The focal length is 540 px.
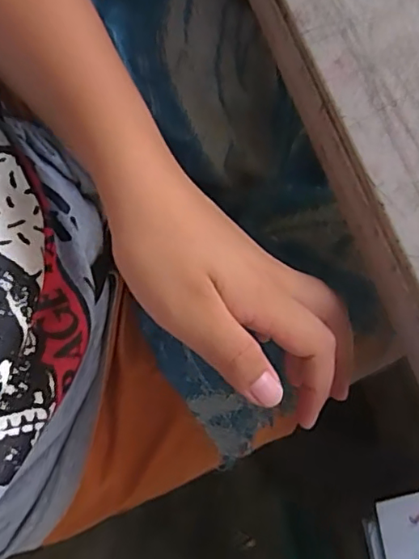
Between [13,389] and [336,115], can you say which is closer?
[336,115]

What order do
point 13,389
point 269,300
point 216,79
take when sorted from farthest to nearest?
point 216,79
point 13,389
point 269,300

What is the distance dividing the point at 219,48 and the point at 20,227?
0.620ft

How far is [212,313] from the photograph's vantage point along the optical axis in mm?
229

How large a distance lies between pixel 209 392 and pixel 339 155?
196mm

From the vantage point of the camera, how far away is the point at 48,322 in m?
0.328

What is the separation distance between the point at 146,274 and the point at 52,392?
0.116 metres

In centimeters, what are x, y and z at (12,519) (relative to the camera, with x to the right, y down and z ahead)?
(-12.6, 14.9, 39.1)

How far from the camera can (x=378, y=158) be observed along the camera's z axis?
252 mm

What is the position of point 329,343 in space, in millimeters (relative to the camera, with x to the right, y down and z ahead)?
(56, 27, 255)

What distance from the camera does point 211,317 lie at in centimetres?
22.9

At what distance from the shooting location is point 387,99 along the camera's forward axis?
0.258 m

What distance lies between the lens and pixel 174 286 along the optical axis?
0.228m

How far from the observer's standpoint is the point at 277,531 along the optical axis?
2.966 ft

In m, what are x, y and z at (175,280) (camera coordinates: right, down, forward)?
(-0.014, -0.001, 0.228)

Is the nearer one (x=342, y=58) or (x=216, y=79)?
(x=342, y=58)

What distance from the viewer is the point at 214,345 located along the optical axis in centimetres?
22.8

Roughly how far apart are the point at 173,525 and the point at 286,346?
30.17 inches

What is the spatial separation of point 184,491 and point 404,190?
807mm

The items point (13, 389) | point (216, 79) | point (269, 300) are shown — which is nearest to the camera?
point (269, 300)

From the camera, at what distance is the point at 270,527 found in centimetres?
90.9

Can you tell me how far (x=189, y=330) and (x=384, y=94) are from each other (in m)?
0.153
